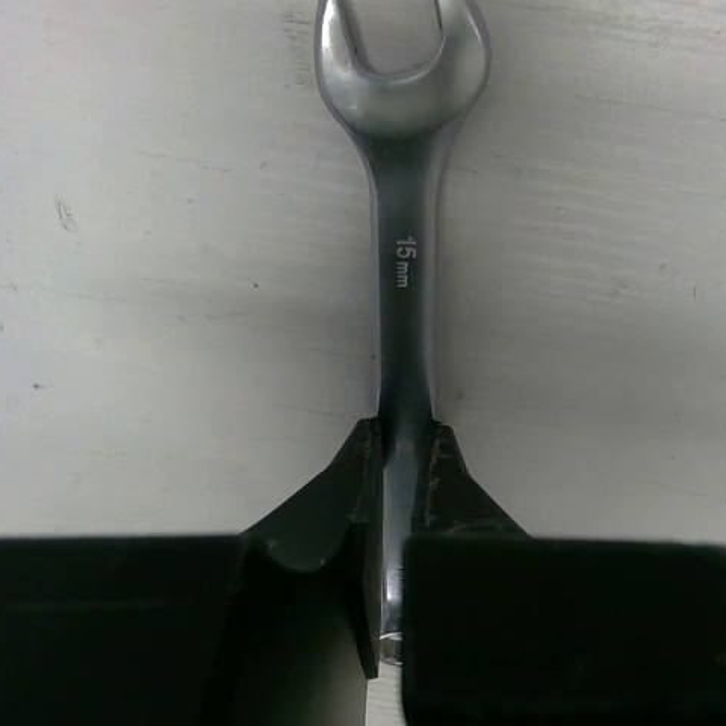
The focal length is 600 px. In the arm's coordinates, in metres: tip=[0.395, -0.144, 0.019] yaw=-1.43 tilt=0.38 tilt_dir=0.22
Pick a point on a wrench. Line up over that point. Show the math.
Wrench: pixel (403, 120)
Going straight down, the gripper lands at: (409, 427)
Error right in the picture ~ 0.001 m
Error up in the picture ~ 0.075 m
Picture right, in the arm's axes = (cos(yaw), sin(yaw)) = (cos(-1.43), sin(-1.43)) = (0.140, -0.990)
Picture up, in the arm's axes = (-sin(yaw), cos(yaw)) = (0.990, 0.140)
Move = error right * picture right + error up * picture up = 0.001 * (0.140, -0.990) + 0.075 * (0.990, 0.140) = (0.074, 0.010) m
Target = tip + move = (0.395, -0.144) + (0.074, 0.010) = (0.469, -0.134) m
Distance to move = sqrt(0.074**2 + 0.010**2) = 0.075 m
Lined up to begin with (within 0.02 m)? 0.075 >= 0.02, so no
